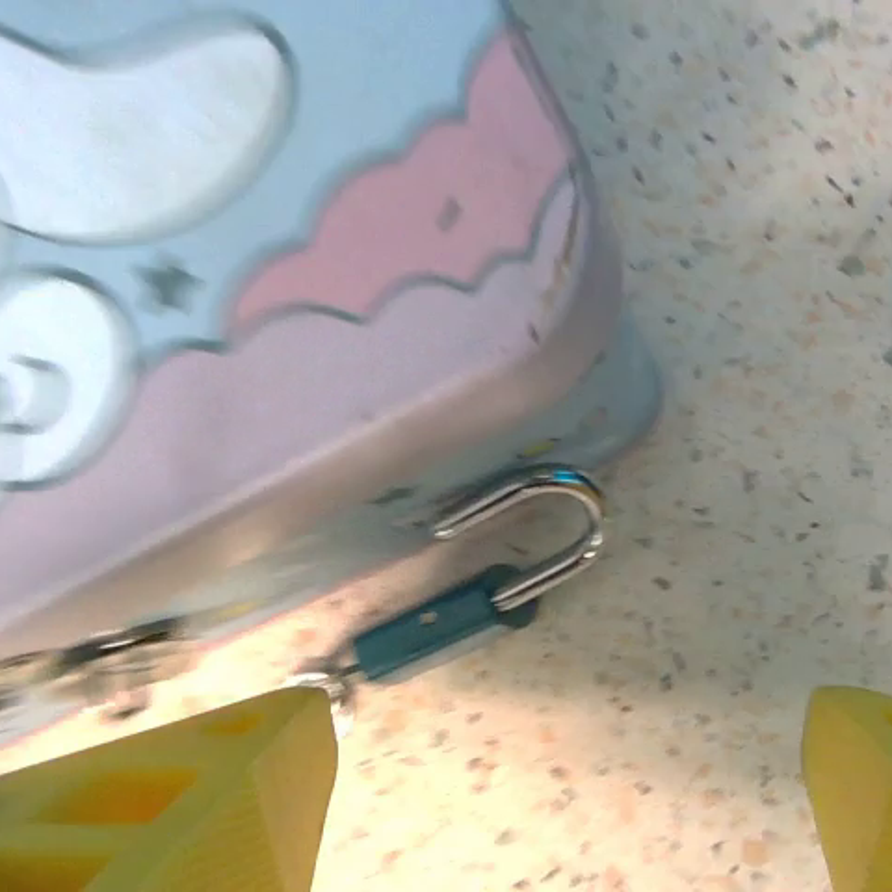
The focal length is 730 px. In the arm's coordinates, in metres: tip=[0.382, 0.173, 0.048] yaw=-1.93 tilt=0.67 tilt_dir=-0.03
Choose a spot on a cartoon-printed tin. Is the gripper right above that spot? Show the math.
Cartoon-printed tin: pixel (290, 259)
Where the gripper would land: (616, 686)
Gap right in the image: about -0.013 m
Gap up in the image: about 0.046 m
Image right, in the arm's axes = (cos(yaw), sin(yaw)) = (cos(-1.93), sin(-1.93)) = (-0.352, -0.936)
Image up, in the arm's axes = (-sin(yaw), cos(yaw)) = (0.936, -0.352)
Move = gap right * image right + gap up * image up = -0.013 * (-0.352, -0.936) + 0.046 * (0.936, -0.352) = (0.048, -0.004) m
Target = tip + move = (0.382, 0.173) + (0.048, -0.004) = (0.430, 0.169) m
Length of the move = sqrt(0.048^2 + (-0.004)^2) = 0.048 m
Lined up (within 0.02 m)? 0.048 >= 0.02, so no
